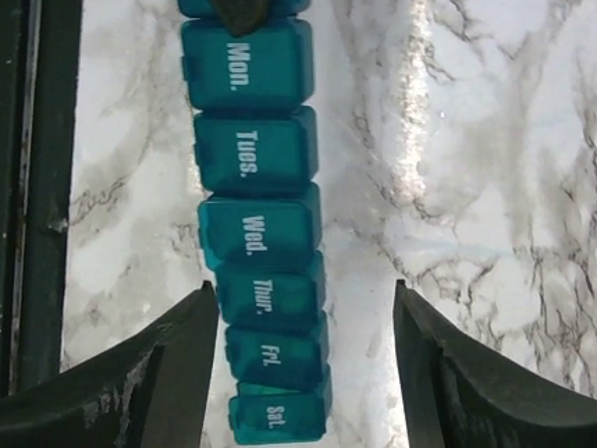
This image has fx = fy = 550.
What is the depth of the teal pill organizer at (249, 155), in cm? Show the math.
Actual size: about 4.1 cm
Edge pixels: (197, 157), (316, 150)
Apparent size = sqrt((316 - 197)^2 + (157 - 150)^2) = 119 px
Distance = focal length * actual size / apparent size = 550 * 4.1 / 119 = 18.9 cm
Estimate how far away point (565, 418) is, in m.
0.063
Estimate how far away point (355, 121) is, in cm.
31.1
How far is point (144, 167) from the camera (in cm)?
31.6
